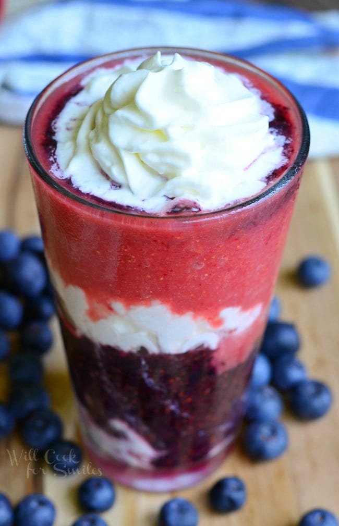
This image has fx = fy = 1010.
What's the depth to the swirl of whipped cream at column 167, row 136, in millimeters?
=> It's 293mm away.
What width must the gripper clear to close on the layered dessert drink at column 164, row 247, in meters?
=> It's about 0.072m across.
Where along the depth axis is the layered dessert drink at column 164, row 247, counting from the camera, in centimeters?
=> I'd say 28.6cm.
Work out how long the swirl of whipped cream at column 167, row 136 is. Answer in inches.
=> Around 2.6in, longest side.
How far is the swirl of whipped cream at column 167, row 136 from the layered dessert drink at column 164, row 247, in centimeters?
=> roughly 3.3cm
